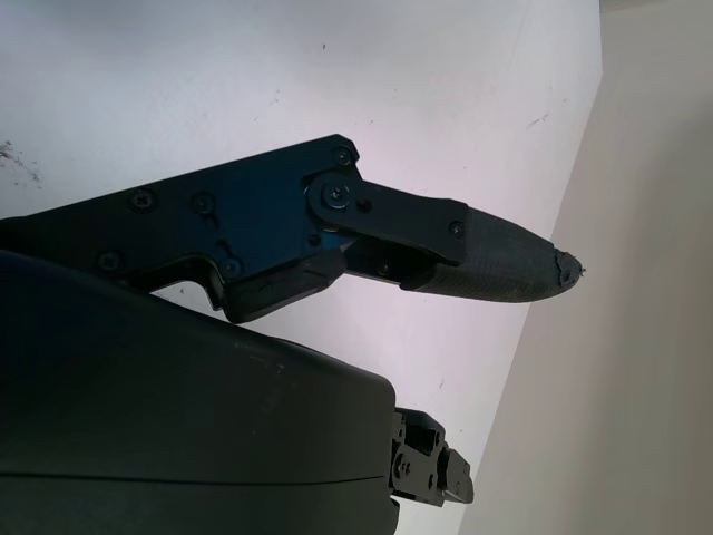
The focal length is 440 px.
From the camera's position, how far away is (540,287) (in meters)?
0.100

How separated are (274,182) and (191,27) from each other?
0.130 meters

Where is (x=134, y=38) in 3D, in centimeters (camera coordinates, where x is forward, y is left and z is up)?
(15.5, 8.3, 8.2)

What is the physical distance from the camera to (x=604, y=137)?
0.734 meters

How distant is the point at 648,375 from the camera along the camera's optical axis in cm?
60.1

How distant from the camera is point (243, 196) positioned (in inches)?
3.09

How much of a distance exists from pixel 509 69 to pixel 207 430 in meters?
0.445

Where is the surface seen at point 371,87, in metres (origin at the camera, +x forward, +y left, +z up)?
(0.261, -0.003, 0.108)

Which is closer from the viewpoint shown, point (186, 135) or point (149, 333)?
point (149, 333)

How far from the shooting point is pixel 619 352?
2.029ft

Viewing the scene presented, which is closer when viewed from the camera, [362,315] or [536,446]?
[362,315]

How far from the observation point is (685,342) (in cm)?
60.7

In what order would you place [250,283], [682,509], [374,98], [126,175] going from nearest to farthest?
[250,283] → [126,175] → [374,98] → [682,509]

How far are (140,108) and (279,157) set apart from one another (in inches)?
4.25

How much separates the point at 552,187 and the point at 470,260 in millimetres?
555

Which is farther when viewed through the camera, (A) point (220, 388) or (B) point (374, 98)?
(B) point (374, 98)

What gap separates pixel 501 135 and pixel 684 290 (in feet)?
1.381

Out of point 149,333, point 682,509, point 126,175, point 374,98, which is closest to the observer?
point 149,333

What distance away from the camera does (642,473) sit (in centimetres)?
56.0

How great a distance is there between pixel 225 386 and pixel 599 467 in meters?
0.653

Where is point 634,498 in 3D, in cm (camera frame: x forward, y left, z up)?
(55.2, -34.2, -29.3)

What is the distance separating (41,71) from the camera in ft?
0.445

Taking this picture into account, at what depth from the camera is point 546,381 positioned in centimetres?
62.0
